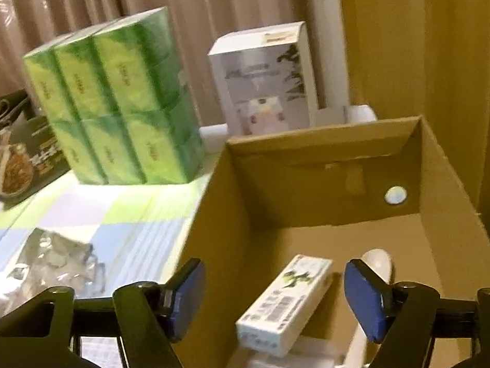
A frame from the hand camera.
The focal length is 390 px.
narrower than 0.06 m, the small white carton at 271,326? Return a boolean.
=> True
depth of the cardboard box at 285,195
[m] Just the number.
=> 0.441
